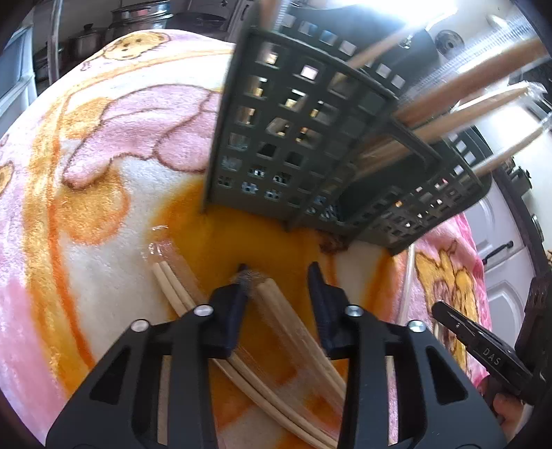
(1) Distance of the grey perforated utensil holder seen at 310,138 from the lens? Give it in centimeters.
Solution: 8.9
(2) Determine the distance from the point at 336,78 to the grey perforated utensil holder seen at 310,138. Give it in centimeters.
Solution: 3.1
(3) What distance is the point at 215,324 from the camera at? Give it in centimeters.
Solution: 7.2
